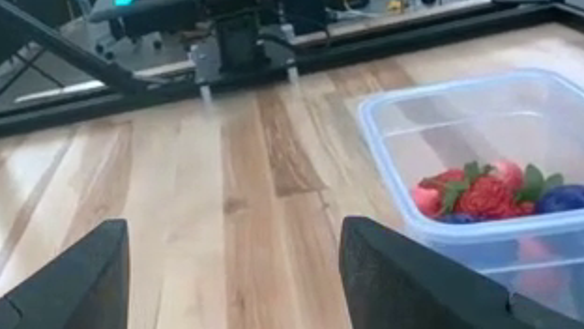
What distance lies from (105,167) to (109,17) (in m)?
0.555

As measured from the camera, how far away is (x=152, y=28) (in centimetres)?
106.1

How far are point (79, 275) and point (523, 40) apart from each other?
72.8cm

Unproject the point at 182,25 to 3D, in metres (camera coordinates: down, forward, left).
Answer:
(-0.248, 1.061, 0.196)

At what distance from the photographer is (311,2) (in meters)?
1.127

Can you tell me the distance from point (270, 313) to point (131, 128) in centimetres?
38.8

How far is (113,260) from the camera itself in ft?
0.279

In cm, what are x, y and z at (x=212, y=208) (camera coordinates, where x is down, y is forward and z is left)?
(3.6, 49.5, 6.6)

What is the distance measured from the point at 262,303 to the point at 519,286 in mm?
150

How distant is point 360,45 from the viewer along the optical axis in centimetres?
76.9

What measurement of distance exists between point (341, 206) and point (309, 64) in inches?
12.78

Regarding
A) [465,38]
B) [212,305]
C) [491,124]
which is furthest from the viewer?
[465,38]

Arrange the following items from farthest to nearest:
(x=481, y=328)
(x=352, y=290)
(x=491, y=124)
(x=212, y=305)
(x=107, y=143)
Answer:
(x=107, y=143)
(x=491, y=124)
(x=212, y=305)
(x=352, y=290)
(x=481, y=328)

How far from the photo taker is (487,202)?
14.19 inches

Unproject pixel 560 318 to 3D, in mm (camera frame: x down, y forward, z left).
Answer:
(17, 75, -29)

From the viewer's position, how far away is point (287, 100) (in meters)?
0.688

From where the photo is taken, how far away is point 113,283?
85 millimetres

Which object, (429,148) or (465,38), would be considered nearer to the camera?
(429,148)

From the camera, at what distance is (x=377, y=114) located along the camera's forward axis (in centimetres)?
41.4

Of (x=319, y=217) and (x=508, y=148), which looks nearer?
(x=508, y=148)

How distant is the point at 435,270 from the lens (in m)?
0.087

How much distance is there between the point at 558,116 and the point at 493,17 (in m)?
0.412

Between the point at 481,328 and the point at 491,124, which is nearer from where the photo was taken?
the point at 481,328
